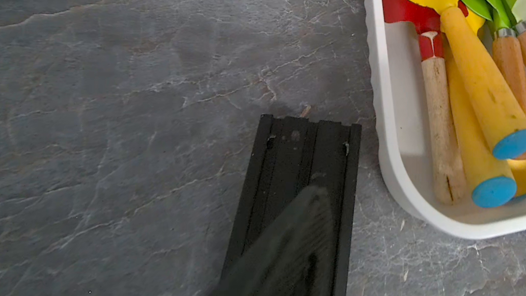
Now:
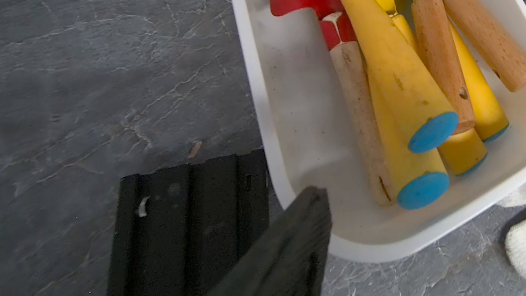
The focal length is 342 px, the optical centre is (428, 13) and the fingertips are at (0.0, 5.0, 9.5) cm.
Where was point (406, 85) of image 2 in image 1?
[498, 100]
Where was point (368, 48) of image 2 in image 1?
[464, 64]
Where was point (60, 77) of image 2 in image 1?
[224, 28]
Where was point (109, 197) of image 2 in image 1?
[242, 128]
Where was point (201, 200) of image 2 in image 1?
[311, 150]
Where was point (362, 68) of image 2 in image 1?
[447, 81]
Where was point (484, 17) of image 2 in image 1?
out of view
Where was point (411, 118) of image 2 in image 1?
[499, 127]
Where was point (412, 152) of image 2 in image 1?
[492, 156]
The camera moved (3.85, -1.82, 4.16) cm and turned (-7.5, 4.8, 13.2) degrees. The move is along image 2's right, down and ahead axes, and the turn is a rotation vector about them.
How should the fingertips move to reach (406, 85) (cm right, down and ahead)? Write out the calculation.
In image 1: (498, 100)
Lens distortion: small
Corrected for the turn = (498, 100) rotated by (7.5, -4.8, -13.2) degrees = (480, 39)
Shift in x = 480 - 406 = 74 px
Pixels from centre = 480 - 428 = 52 px
Depth = (focal length × move right - pixels from centre × move ahead) / shift = (342 × 3.85 - 52 × 4.16) / 74 = (1316.7 - 216.32) / 74 = 1100.38 / 74 = 14.9 cm
Right of the camera = (x - centre x) × depth / focal length = (406 - 428) × 14.9 / 342 = -1.0 cm
Down from the camera = (y - centre y) × depth / focal length = (85 - 13) × 14.9 / 342 = 3.1 cm
From the fingertips = (right, down, depth) - fingertips = (-1.0, 3.1, 14.9) - (0.0, 5.0, 9.5) = (-1.0, -1.9, 5.4) cm
Is that point where the fingertips would close? no
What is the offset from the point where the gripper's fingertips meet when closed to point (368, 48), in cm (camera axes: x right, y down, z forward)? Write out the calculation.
In image 1: (464, 64)
Lens distortion: small
Corrected for the turn = (464, 64) rotated by (7.5, -4.8, -13.2) degrees = (441, 13)
Shift in x = 441 - 368 = 73 px
Pixels from centre = 441 - 428 = 13 px
Depth = (focal length × move right - pixels from centre × move ahead) / shift = (342 × 3.85 - 13 × 4.16) / 73 = (1316.7 - 54.08) / 73 = 1262.62 / 73 = 17.3 cm
Right of the camera = (x - centre x) × depth / focal length = (368 - 428) × 17.3 / 342 = -3.0 cm
Down from the camera = (y - centre y) × depth / focal length = (48 - 13) × 17.3 / 342 = 1.8 cm
From the fingertips = (right, down, depth) - fingertips = (-3.0, 1.8, 17.3) - (0.0, 5.0, 9.5) = (-3.0, -3.2, 7.8) cm
Is that point where the fingertips would close? no
